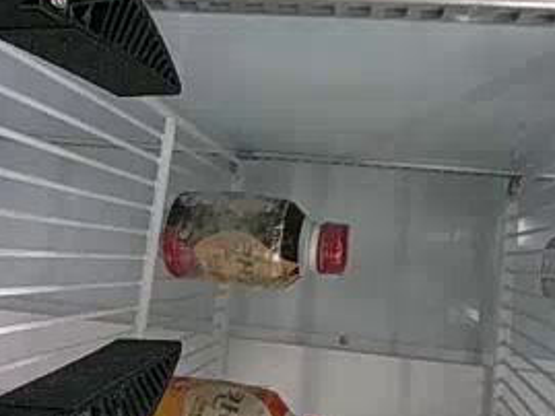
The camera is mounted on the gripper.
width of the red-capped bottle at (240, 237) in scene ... 6.2 centimetres
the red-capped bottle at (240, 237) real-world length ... 12.7 centimetres
